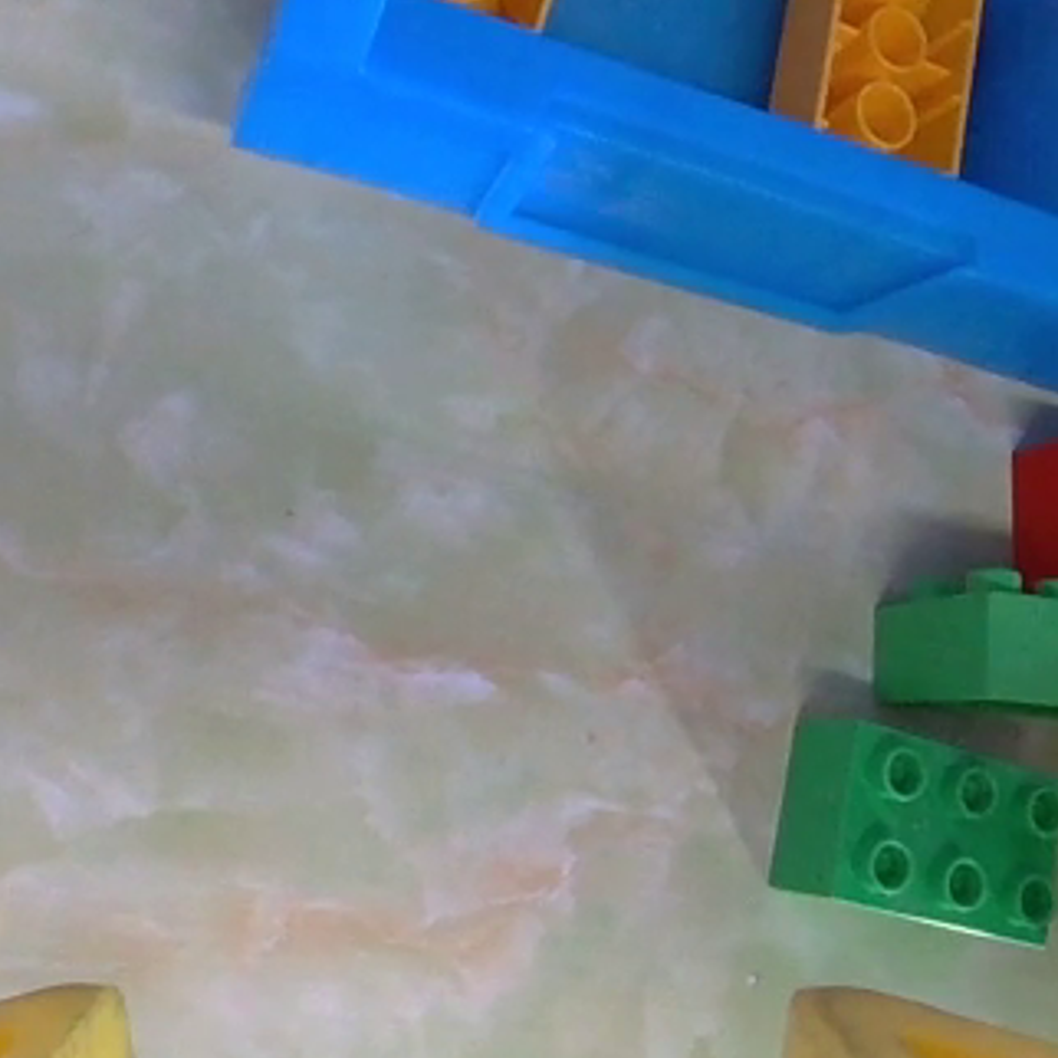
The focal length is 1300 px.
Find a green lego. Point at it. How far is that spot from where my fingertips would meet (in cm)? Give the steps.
Where the fingertips would meet: at (455, 971), depth ≈ 9.5 cm
Green lego: at (895, 823), depth ≈ 22.6 cm
Forward = object depth - fingertip depth = 22.6 - 9.5 = 13.1 cm
Right of the fingertips ≈ 7.9 cm
Down from the fingertips ≈ 1.5 cm
Total distance = sqrt(forward^2 + right^2 + down^2) = sqrt(13.1^2 + 7.9^2 + 1.5^2) = 15.4 cm
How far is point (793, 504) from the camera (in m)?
0.250
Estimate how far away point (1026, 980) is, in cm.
25.5
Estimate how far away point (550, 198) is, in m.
0.199
